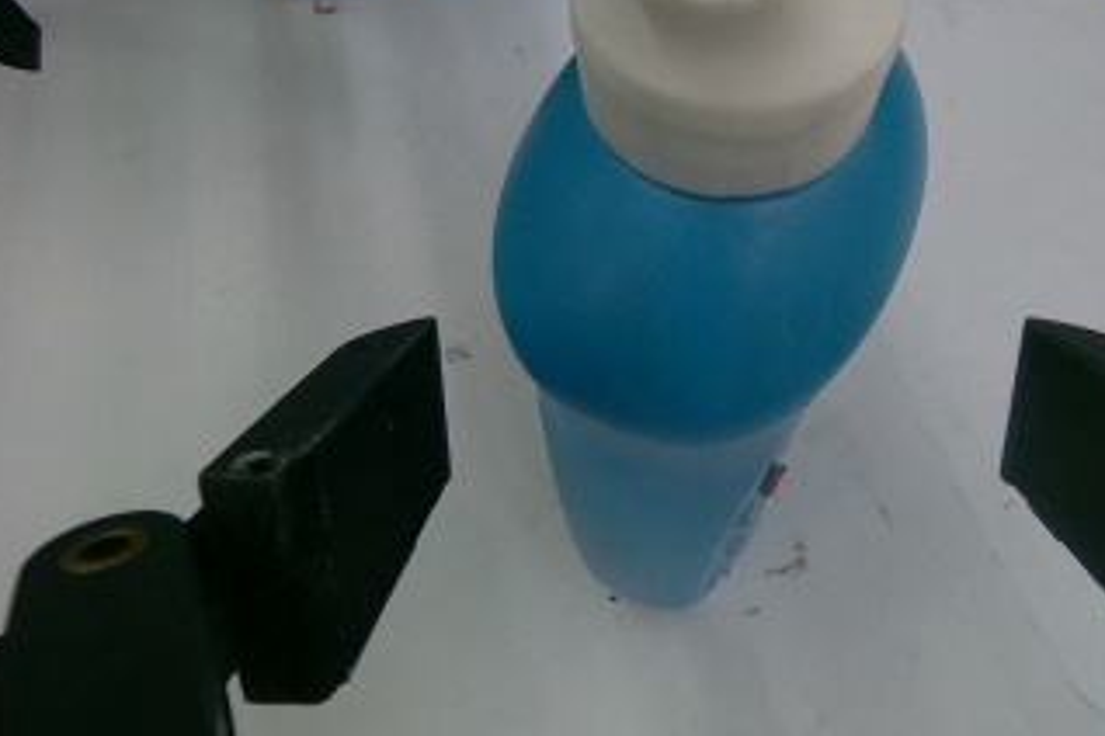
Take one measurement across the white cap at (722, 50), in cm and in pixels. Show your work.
Actual size ≈ 2.9 cm
Edge pixels: (578, 50), (894, 50)
Size in the image = 894 − 578 = 316 px
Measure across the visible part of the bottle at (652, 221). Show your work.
Actual size ≈ 4.8 cm
Edge pixels: (507, 175), (888, 297)
Size in the image = √((888 − 507)² + (297 − 175)²) = 400 px
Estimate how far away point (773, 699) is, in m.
0.211
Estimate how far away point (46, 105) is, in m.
0.311
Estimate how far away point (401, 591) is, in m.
0.223
